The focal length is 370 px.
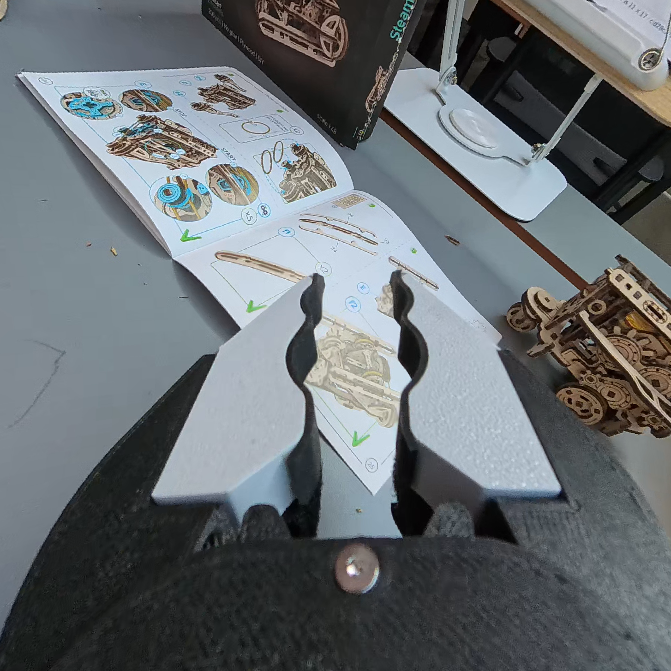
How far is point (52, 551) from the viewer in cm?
6.2

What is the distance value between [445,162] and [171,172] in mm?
249

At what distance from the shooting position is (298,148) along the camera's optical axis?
24.6 centimetres

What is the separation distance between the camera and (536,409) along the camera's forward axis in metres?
0.077

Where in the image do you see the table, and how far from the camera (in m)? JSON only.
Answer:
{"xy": [39, 298], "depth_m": 0.165}

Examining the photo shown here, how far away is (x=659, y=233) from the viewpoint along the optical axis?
2.345 meters

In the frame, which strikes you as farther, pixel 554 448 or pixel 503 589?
pixel 554 448

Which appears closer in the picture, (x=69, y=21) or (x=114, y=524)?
(x=114, y=524)

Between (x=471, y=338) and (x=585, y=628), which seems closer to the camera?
(x=585, y=628)

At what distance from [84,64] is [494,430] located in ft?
1.058

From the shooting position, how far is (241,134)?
0.236m

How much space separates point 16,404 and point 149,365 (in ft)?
0.141

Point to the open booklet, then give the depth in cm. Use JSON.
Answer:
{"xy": [188, 154], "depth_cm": 21.2}

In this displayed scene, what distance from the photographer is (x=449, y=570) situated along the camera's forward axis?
5.1 cm

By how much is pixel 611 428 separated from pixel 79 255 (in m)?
0.286

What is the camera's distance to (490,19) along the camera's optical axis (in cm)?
121.6

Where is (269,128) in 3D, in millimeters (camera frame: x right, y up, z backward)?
(-44, 142, -248)

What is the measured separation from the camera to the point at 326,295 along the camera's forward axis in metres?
0.205

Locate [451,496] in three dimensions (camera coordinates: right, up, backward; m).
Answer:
(0.021, -0.029, -0.068)
